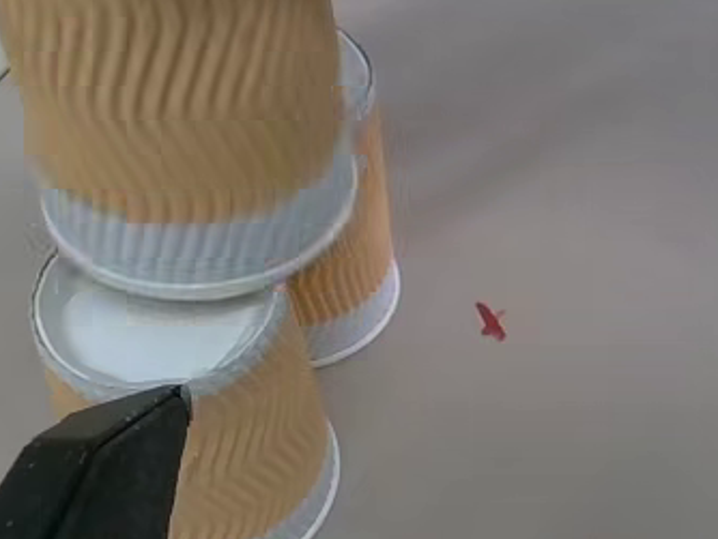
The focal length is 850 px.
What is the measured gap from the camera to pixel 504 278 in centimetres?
29.5

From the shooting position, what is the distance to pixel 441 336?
278 mm

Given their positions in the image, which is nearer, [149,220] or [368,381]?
[149,220]

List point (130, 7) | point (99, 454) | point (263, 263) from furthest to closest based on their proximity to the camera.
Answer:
point (263, 263) > point (130, 7) > point (99, 454)

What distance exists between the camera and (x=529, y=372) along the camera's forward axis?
26.9 cm

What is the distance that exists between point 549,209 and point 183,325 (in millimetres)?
178

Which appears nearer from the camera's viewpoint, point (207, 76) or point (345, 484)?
point (207, 76)

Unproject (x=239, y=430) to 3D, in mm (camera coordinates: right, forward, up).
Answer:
(-26, 185, -36)

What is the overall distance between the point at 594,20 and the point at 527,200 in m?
0.122

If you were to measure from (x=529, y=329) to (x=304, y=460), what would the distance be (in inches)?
3.98

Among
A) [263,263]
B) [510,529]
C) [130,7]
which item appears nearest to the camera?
[130,7]

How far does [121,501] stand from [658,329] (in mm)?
234

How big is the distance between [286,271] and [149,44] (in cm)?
5.3

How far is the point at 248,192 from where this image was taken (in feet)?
0.531

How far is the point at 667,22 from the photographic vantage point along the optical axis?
1.285 ft

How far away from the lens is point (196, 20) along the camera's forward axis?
0.140 metres

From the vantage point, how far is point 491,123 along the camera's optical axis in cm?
34.6

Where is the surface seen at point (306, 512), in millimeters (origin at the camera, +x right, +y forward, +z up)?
(-15, 230, -67)

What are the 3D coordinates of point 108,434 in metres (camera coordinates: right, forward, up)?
(-0.024, 0.081, -0.016)

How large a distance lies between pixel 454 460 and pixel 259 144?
5.10 inches

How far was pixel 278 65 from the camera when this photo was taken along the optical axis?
0.152 m

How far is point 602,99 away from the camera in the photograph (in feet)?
1.168

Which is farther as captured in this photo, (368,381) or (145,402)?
(368,381)
